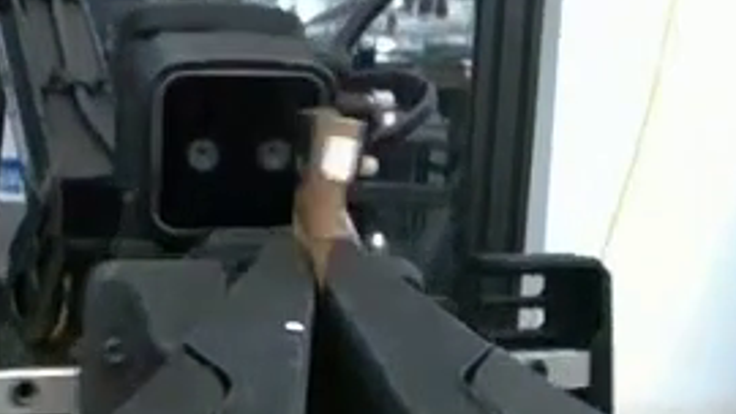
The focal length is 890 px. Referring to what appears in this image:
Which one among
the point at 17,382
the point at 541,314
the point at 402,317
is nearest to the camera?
the point at 402,317

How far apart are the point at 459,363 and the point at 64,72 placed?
0.362m

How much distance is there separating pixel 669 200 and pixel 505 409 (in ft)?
10.086

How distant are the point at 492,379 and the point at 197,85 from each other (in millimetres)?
161

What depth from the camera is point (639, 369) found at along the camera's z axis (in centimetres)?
302.8

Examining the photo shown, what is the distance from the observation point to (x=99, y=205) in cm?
30.8

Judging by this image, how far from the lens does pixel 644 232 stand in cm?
299.7

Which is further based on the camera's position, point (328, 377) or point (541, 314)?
point (541, 314)

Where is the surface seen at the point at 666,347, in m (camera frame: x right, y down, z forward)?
(0.938, 0.440, 3.054)

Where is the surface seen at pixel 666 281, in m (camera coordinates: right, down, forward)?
(0.936, 0.230, 3.027)

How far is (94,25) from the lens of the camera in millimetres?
441

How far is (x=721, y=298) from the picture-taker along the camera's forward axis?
3061 millimetres

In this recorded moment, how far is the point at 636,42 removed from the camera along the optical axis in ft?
9.416

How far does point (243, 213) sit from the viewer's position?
0.233m

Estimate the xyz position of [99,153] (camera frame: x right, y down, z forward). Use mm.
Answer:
(-118, -23, 377)

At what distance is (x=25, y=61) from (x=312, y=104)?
216 mm

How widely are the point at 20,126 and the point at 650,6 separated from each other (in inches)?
107.83

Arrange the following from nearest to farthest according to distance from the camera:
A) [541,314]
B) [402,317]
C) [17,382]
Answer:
1. [402,317]
2. [17,382]
3. [541,314]

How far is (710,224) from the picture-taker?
9.927 feet

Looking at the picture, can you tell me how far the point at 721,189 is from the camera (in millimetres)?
3012
